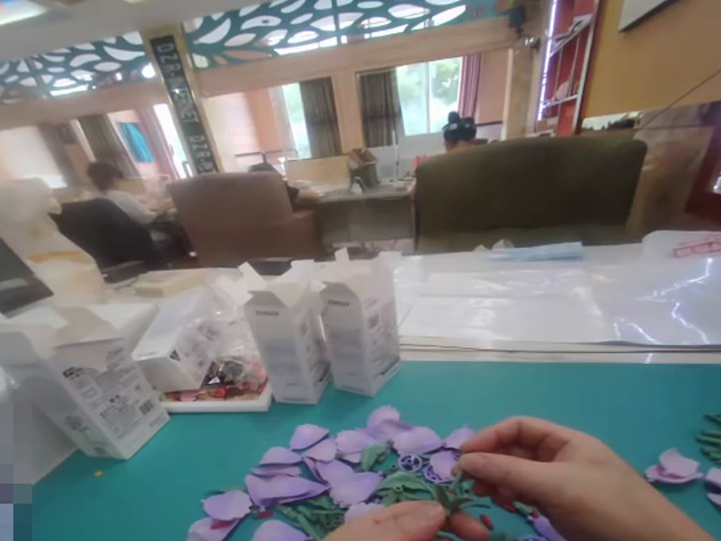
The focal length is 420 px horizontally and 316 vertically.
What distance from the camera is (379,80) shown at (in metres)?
6.213

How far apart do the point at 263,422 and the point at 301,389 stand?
0.228ft

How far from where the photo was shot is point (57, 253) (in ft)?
3.240

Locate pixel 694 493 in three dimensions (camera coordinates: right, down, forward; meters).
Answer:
(0.285, 0.248, 0.315)

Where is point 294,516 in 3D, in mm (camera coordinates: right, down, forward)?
(-56, 279, 304)

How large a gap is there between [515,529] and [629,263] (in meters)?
0.857

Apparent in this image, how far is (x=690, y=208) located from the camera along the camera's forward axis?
4.692 ft

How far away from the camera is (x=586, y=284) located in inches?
34.95

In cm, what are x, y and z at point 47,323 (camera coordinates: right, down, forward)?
(-34.1, 7.6, 43.9)

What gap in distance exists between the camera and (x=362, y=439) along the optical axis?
40.0cm

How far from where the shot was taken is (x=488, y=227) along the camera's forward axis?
176.6cm

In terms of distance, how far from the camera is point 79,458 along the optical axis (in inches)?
16.58

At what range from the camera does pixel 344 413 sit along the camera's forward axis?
460mm

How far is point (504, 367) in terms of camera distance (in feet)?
1.769
